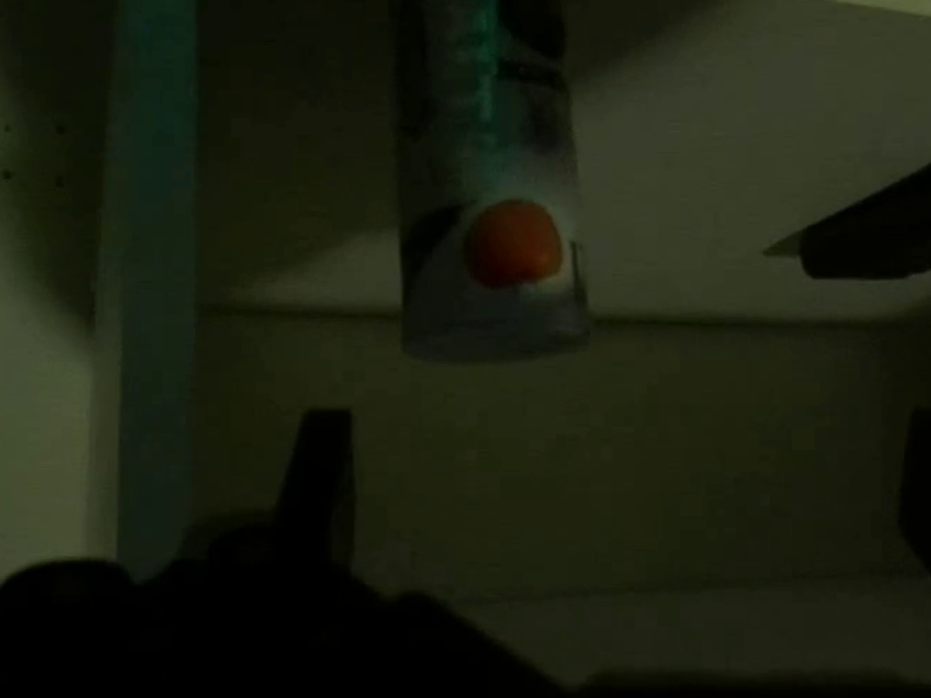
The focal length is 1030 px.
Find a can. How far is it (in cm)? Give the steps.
Pixel: (485, 143)
Edges: (396, 147), (571, 136)
Span in the image = √((571 - 396)² + (147 - 136)²) = 175 px
Physical span ≈ 3.7 cm
Depth = focal length · physical span / span in the image = 1030 · 3.7 / 175 = 21.8 cm
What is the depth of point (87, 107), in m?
0.571
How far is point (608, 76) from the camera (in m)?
0.300
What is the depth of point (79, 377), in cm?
56.6
